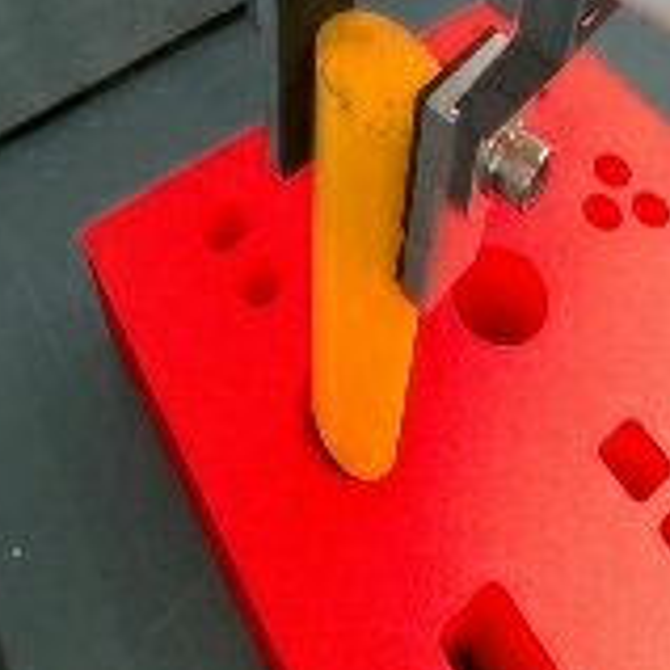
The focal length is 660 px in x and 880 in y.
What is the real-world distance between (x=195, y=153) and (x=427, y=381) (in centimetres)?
17.5

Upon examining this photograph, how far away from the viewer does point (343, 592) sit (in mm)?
190

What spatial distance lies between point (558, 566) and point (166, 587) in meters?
0.135

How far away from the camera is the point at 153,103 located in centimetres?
35.6

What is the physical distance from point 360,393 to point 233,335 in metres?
0.069

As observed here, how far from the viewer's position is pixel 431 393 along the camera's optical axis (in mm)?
221

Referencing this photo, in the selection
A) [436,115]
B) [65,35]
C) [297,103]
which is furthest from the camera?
[65,35]

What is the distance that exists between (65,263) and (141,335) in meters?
0.099

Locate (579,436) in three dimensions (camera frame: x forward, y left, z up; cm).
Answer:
(21.4, -7.9, -2.5)

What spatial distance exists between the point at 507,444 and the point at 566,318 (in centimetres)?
4.7

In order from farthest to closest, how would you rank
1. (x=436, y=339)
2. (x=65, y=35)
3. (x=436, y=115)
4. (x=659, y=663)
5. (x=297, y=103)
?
1. (x=65, y=35)
2. (x=436, y=339)
3. (x=659, y=663)
4. (x=297, y=103)
5. (x=436, y=115)

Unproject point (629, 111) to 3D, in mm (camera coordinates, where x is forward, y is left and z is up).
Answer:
(288, -129, 73)

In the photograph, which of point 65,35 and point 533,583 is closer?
point 533,583

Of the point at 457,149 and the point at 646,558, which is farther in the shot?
the point at 646,558

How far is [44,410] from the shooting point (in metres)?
0.269

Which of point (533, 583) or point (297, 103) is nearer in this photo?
point (297, 103)

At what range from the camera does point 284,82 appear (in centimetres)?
14.0

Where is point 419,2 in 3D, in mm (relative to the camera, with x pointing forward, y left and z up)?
(402, -51, 152)

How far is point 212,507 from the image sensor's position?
0.201m

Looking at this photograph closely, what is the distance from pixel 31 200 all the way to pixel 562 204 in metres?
0.247

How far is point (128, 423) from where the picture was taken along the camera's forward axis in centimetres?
26.7

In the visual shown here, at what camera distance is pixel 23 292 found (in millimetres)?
296

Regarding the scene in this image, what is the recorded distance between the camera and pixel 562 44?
0.105m
